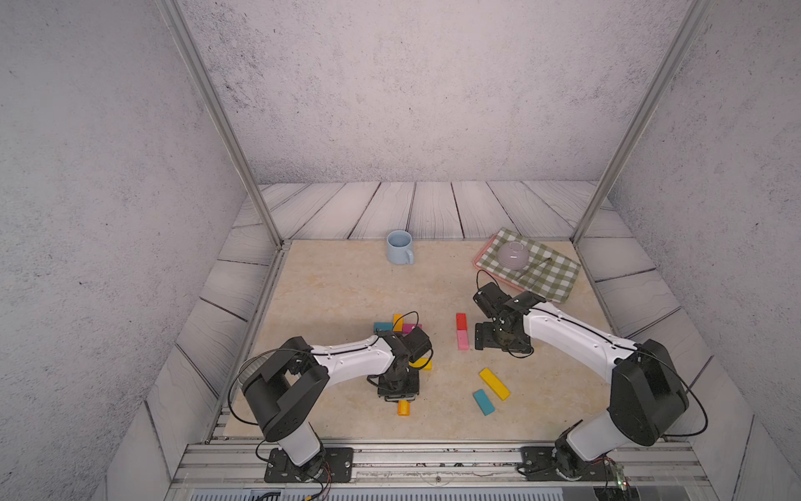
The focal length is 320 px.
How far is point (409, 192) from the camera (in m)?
1.113
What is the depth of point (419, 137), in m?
0.964
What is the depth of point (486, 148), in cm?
99.3
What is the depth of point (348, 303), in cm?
105.2
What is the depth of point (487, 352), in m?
0.942
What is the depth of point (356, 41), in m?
0.776
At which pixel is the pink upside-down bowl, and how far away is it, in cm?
(513, 255), 112.8 cm
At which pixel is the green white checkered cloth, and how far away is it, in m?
(545, 264), 1.147 m
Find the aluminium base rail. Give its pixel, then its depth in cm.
(676, 471), 74.0 cm
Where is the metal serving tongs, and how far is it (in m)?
(550, 259), 1.155 m
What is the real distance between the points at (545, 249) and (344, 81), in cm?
87.9
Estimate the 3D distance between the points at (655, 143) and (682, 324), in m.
0.490
